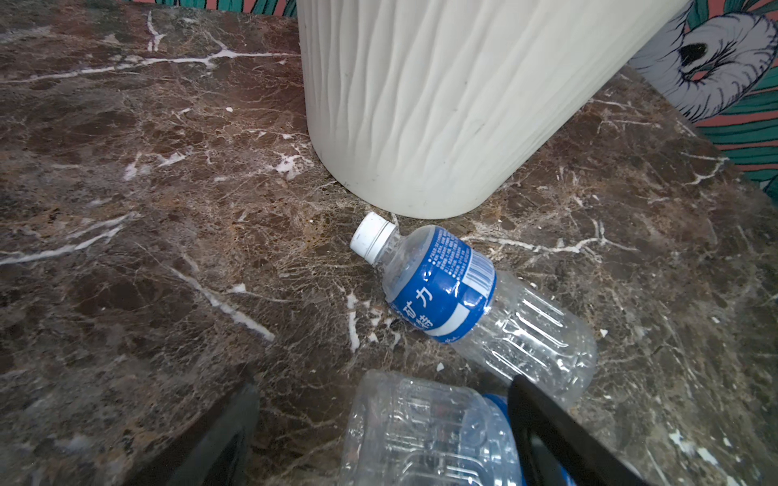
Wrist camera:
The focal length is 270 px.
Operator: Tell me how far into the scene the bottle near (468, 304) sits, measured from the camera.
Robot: 15.7 centimeters.
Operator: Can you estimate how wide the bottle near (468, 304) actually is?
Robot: 5.1 centimeters.
